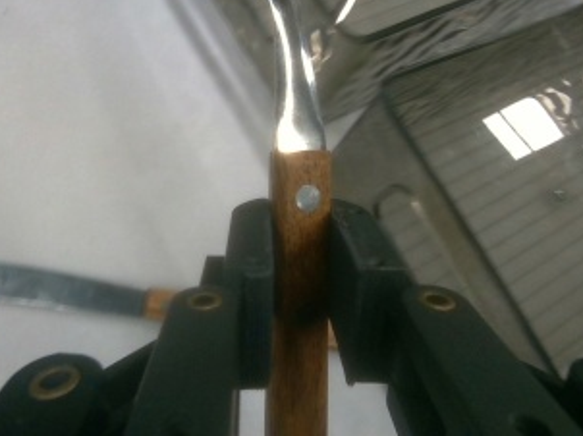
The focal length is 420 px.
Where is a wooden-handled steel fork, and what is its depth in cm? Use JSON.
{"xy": [296, 253], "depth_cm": 8.8}
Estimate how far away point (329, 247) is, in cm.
9.0
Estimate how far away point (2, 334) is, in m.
0.171
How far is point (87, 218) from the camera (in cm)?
19.2
